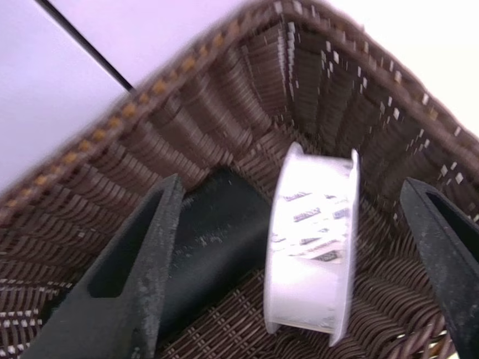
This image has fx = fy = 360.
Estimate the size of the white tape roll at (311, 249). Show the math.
Real size ≈ 8.7 cm
Edge pixels: (304, 329), (320, 155)
Size in pixels = √((320 − 304)² + (329 − 155)²) = 175 px
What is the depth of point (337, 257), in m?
0.161
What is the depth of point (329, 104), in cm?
22.7
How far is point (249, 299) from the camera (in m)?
0.259
